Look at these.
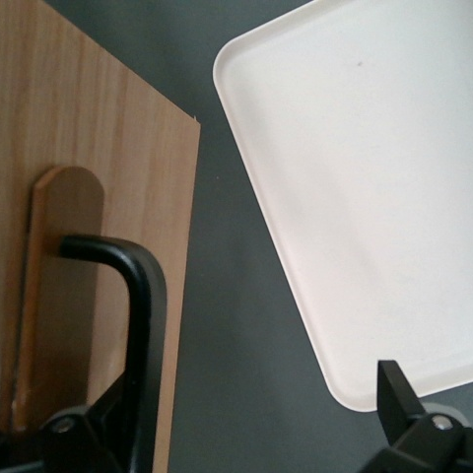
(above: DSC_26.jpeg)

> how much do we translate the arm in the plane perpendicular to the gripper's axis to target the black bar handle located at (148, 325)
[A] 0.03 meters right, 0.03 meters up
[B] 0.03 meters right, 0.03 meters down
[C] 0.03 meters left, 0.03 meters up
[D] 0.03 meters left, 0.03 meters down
[C]
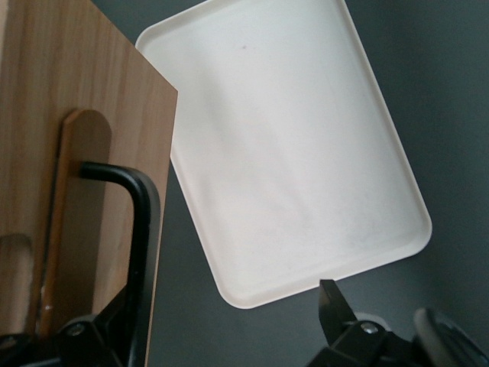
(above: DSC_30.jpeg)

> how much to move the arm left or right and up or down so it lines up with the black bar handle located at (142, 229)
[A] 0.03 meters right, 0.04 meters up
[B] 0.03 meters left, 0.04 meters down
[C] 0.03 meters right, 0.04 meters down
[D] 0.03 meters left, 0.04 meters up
[D]
